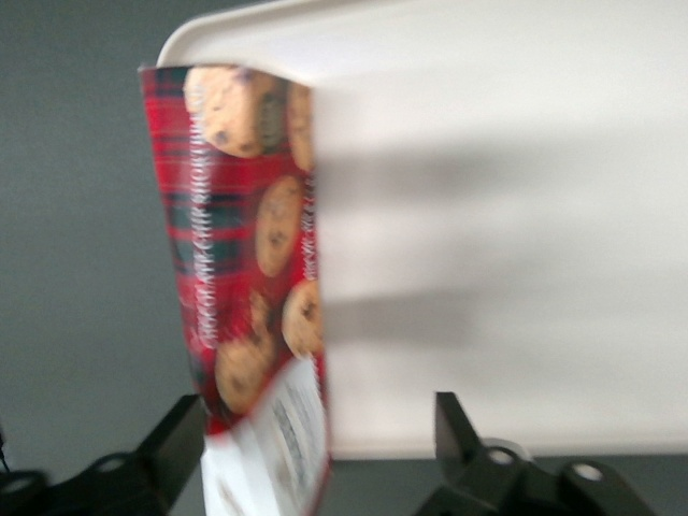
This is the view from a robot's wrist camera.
red cookie box pixel: (x=245, y=241)
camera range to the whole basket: whole basket not found
